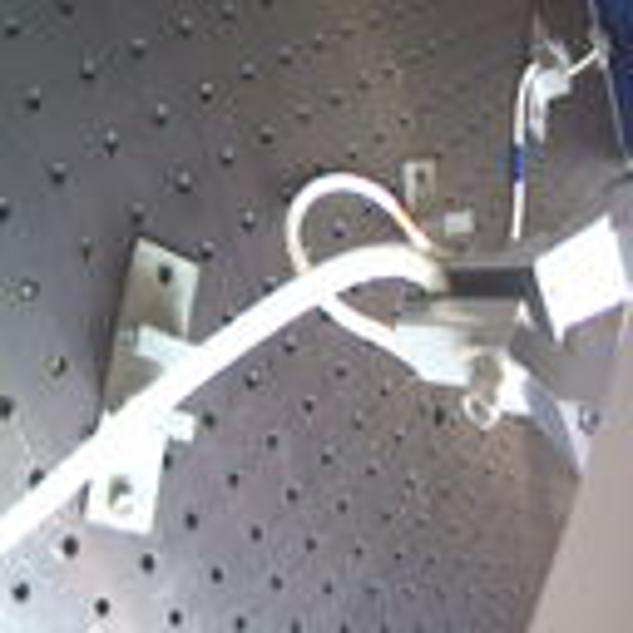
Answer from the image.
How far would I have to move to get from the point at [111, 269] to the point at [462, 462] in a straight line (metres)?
0.246
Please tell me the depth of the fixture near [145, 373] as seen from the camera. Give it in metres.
0.200
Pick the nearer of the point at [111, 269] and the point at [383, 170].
point at [111, 269]
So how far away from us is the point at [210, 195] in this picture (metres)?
0.224
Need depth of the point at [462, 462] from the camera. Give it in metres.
0.337
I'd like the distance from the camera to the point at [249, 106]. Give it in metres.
0.238
